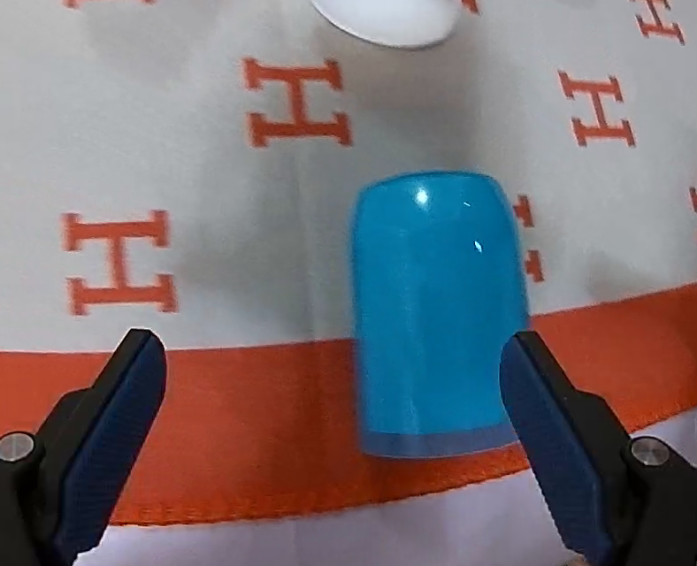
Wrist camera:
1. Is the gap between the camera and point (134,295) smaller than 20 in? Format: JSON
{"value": true}
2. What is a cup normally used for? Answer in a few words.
Holding drinks
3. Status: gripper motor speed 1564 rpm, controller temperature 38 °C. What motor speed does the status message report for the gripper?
The gripper motor speed is reported as 1564 rpm.
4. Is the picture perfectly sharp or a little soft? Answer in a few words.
A little soft and grainy
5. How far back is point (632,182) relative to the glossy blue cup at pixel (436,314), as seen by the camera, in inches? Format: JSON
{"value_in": 3.8}
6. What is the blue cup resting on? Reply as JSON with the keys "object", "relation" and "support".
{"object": "blue cup", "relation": "on", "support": "cloth with a letter H pattern"}
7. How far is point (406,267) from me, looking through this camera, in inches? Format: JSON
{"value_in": 7.8}
